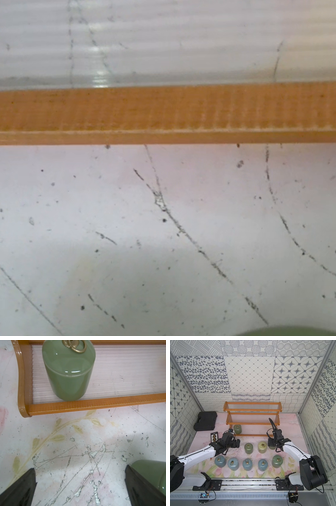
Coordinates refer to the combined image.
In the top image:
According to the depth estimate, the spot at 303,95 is 143 millimetres from the camera.
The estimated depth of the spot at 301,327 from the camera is 141 millimetres.
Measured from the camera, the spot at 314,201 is 154 millimetres away.
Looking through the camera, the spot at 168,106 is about 165 millimetres away.
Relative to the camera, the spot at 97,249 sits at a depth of 189 millimetres.
